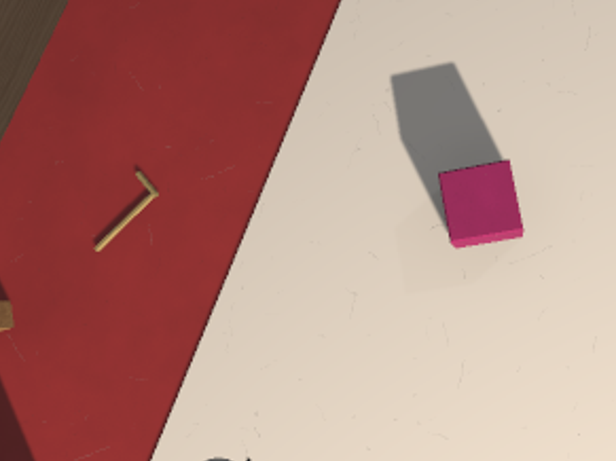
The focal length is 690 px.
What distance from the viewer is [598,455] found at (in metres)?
0.395

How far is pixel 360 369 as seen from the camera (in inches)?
17.34

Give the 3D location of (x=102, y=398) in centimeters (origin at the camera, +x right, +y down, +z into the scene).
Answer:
(-13.7, 11.3, 49.2)

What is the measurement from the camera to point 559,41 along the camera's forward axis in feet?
1.392

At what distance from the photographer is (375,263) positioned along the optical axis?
445 millimetres

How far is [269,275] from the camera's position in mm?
464

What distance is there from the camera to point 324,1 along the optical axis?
0.476 m

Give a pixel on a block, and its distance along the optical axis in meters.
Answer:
(481, 204), 0.387 meters

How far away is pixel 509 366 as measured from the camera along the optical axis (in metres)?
0.414

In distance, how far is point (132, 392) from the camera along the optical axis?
1.594 feet

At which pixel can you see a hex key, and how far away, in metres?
(132, 214), 0.496 metres
